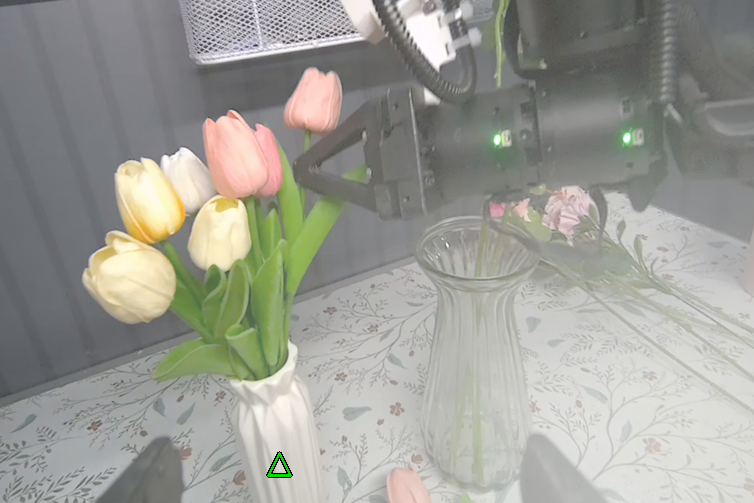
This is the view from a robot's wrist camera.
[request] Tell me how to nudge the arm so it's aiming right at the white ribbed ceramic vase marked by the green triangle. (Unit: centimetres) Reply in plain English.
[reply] The move is 4.8 centimeters to the left and 23.1 centimeters down.
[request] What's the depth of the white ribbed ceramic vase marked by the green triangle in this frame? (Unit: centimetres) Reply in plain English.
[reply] I'd estimate 34.1 centimeters.
